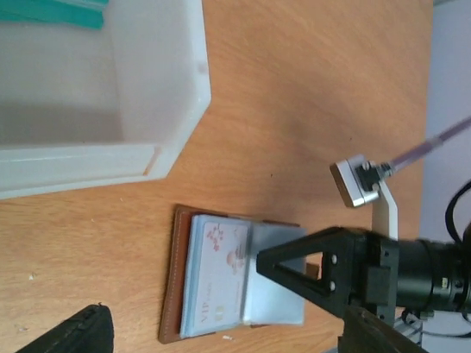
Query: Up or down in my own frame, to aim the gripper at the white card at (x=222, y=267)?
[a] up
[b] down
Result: [b] down
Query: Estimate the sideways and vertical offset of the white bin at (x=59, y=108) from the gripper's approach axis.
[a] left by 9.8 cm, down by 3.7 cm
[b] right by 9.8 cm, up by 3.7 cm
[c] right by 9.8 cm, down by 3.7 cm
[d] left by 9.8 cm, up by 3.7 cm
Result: [d] left by 9.8 cm, up by 3.7 cm
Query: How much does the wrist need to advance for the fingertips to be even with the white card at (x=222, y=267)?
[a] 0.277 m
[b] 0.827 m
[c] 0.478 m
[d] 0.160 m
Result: [d] 0.160 m
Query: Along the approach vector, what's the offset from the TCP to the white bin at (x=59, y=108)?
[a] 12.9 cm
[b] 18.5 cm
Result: [a] 12.9 cm
